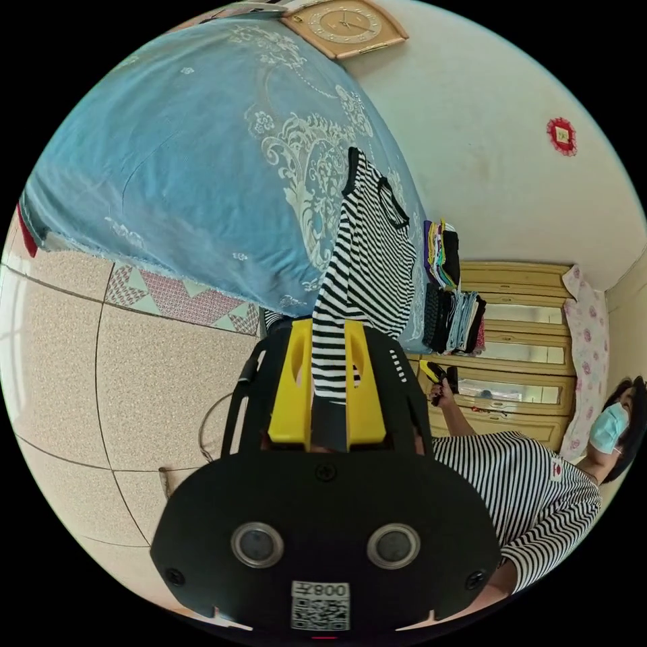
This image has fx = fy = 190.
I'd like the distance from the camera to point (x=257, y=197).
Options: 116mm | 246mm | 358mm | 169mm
169mm
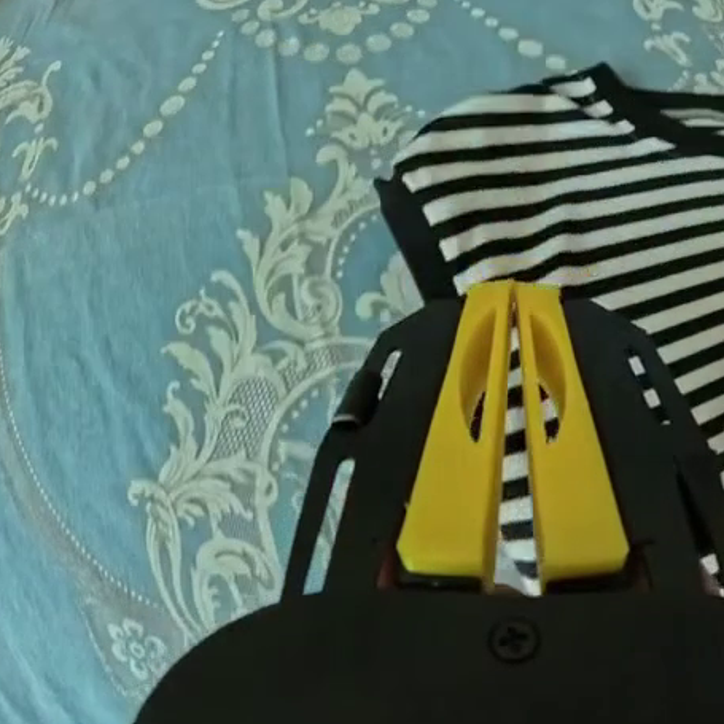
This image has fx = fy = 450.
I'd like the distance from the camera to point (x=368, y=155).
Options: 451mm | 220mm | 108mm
220mm
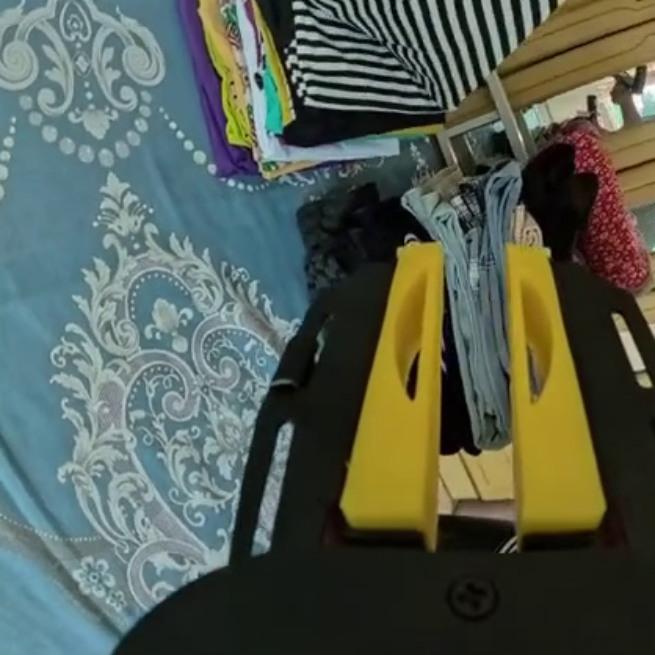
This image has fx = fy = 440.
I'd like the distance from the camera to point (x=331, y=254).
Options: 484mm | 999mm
484mm
